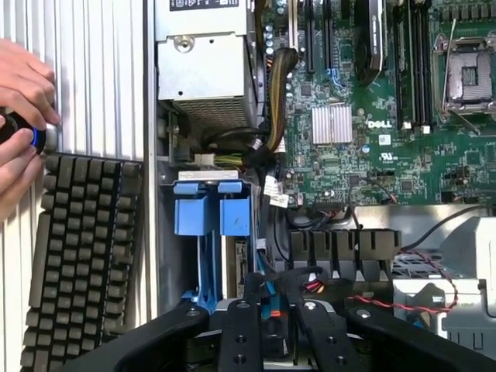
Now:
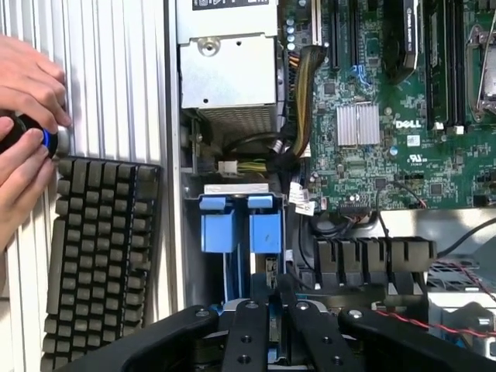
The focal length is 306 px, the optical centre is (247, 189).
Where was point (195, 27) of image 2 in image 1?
[172, 26]
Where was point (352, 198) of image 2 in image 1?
[327, 193]
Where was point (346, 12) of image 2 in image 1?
[320, 20]
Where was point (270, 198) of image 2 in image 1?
[239, 183]
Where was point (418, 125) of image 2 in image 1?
[388, 125]
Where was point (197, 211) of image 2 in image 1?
[173, 197]
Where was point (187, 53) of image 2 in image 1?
[164, 50]
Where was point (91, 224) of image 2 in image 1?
[76, 218]
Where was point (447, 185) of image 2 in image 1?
[417, 182]
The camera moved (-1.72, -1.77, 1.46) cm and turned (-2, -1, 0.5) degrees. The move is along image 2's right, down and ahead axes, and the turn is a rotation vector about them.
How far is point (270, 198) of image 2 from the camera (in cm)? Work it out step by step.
In image 1: (239, 183)
Lens distortion: small
Corrected for the turn = (239, 183) rotated by (2, 1, -0.5) degrees = (244, 172)
Disparity in x = 244 - 270 = -26 px
Pixels from centre = 244 - 247 = -3 px
Depth = (focal length * move right - pixels from centre * move ahead) / disparity = (306 * (-1.72) - (-3) * 1.46) / (-26) = (-526.32 - (-4.38)) / (-26) = -521.94 / (-26) = 20.1 cm
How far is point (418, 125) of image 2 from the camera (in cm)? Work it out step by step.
In image 1: (388, 125)
Lens distortion: small
Corrected for the turn = (388, 125) rotated by (2, 1, -0.5) degrees = (395, 112)
Disparity in x = 395 - 418 = -23 px
Pixels from centre = 395 - 247 = 148 px
Depth = (focal length * move right - pixels from centre * move ahead) / disparity = (306 * (-1.72) - 148 * 1.46) / (-23) = (-526.32 - 216.08) / (-23) = -742.4 / (-23) = 32.3 cm
